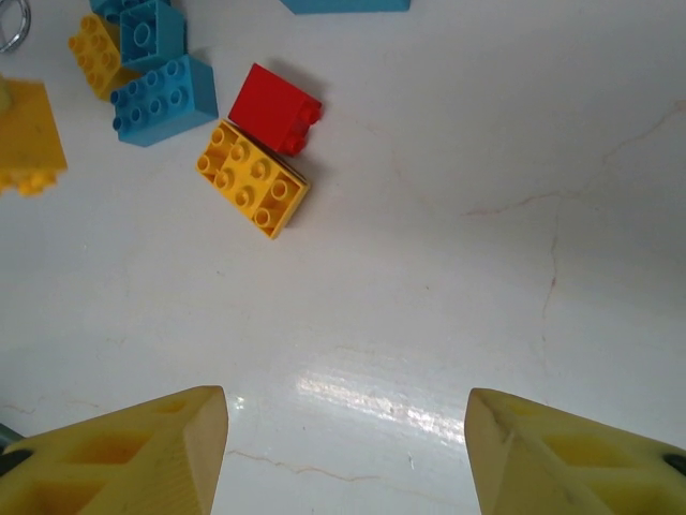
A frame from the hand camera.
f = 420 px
For horizontal centring in the photo, must the yellow-orange lego at (32,156) travel left or right?
right
Could the fingertips reach the red lego at (277,113) only by traveling more than 300 millimetres in a straight line? Write 1 for yes and 0 for no.
0
Taking the yellow-orange lego at (32,156) as the reference point, is the yellow lego at (268,190) to the right or to the left in the picture?
right
Can you tell me whether the gripper should move up or down in the image to get away from the yellow-orange lego at (32,156)?
down
